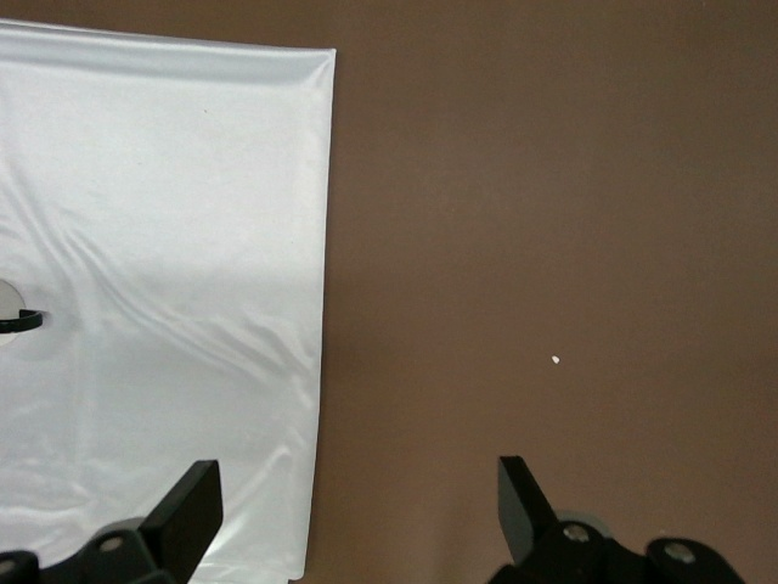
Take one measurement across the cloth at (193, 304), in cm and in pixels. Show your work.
Actual span ≈ 36.7 cm
Opposite edges: (23, 297), (322, 311)
Span in the image = √((322 - 23)² + (311 - 297)²) = 299 px
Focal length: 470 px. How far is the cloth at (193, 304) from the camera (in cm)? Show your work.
Depth = focal length · actual span / span in the image = 470 · 36.7 / 299 = 57.7 cm
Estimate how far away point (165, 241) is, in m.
0.568
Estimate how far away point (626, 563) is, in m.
0.100
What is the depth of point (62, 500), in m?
0.612
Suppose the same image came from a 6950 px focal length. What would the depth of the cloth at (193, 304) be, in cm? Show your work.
Depth = focal length · actual span / span in the image = 6950 · 36.7 / 299 = 853.1 cm
